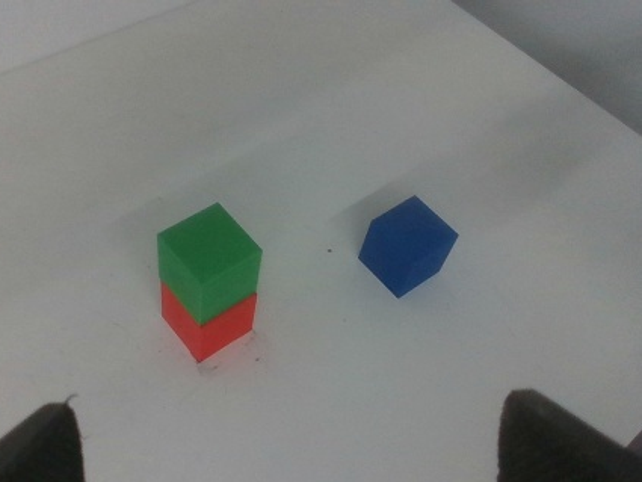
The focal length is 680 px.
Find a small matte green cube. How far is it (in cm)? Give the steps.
Position in the image: (209, 251)
Opposite edges: (184, 221), (235, 303)
Size in the image = √((235 - 184)² + (303 - 221)²) = 97 px
Actual size ≈ 6.7 cm
Distance = focal length × actual size / size in the image = 680 × 6.7 / 97 = 47.0 cm
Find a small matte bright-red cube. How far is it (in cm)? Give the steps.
Position in the image: (204, 339)
Opposite edges: (167, 321), (249, 330)
Size in the image = √((249 - 167)² + (330 - 321)²) = 82 px
Actual size ≈ 6.3 cm
Distance = focal length × actual size / size in the image = 680 × 6.3 / 82 = 52.2 cm
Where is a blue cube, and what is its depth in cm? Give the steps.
Position in the image: (410, 239)
Opposite edges: (376, 274), (436, 214)
Size in the image = √((436 - 376)² + (274 - 214)²) = 85 px
Actual size ≈ 6.8 cm
Distance = focal length × actual size / size in the image = 680 × 6.8 / 85 = 54.4 cm
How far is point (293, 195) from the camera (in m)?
0.62
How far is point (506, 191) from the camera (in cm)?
65.1
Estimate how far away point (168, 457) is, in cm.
46.8
